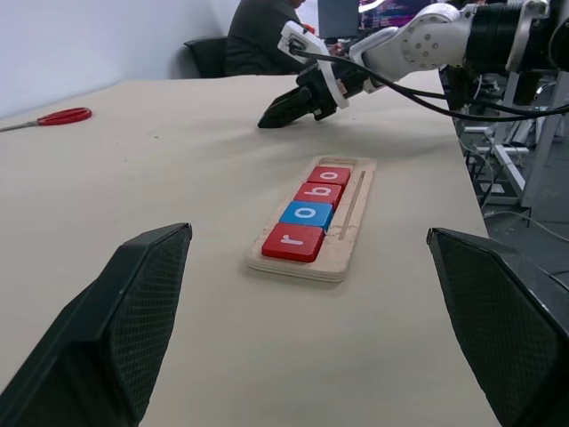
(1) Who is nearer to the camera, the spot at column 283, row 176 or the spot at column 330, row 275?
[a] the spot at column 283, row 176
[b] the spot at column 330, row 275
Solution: [b]
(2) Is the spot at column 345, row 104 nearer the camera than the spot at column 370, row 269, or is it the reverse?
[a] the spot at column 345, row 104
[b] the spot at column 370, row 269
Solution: [b]
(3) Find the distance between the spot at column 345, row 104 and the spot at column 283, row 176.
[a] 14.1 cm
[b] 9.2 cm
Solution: [a]
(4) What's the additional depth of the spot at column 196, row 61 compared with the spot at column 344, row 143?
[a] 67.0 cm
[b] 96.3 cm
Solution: [a]
